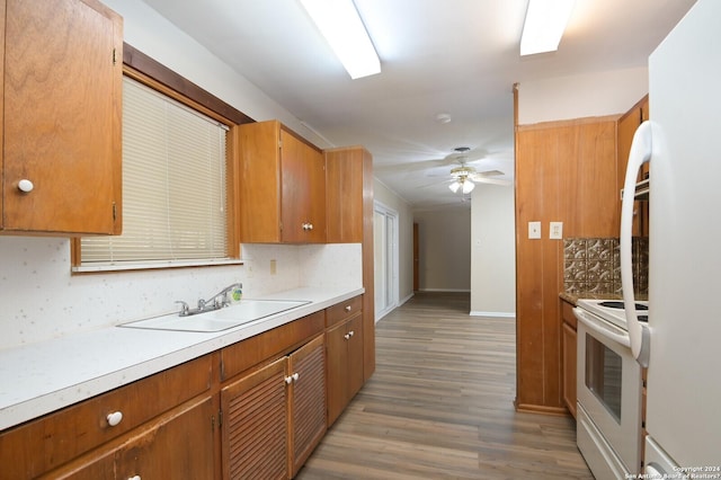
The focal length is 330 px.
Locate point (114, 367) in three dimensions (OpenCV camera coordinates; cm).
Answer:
(-67, 35, 91)

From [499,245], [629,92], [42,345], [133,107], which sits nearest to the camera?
[42,345]

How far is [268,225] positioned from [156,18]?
3.99 feet

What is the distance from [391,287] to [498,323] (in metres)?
2.11

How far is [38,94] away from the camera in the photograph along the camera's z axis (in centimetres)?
96

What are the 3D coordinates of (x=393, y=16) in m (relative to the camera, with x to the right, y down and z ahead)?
(0.17, -1.16, 1.73)

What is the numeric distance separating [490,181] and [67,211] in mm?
4250

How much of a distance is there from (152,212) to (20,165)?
79cm

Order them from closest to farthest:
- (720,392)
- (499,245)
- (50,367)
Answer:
(720,392)
(50,367)
(499,245)

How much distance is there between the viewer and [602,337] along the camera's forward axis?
1588mm

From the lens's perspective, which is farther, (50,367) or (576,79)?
(576,79)

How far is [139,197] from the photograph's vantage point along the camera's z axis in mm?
1618

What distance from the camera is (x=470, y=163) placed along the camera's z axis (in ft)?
15.0

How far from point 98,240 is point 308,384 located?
1248 mm

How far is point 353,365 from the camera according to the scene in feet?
8.42

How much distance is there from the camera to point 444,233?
9.32 meters

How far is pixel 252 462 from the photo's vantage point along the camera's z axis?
1.40 metres

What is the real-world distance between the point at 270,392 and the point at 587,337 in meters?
1.70

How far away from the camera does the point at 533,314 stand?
246 cm

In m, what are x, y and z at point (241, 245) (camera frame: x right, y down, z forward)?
(-0.81, 0.03, 2.28)

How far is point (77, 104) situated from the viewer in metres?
1.05

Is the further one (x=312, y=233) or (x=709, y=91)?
(x=312, y=233)

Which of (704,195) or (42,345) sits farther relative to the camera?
(42,345)
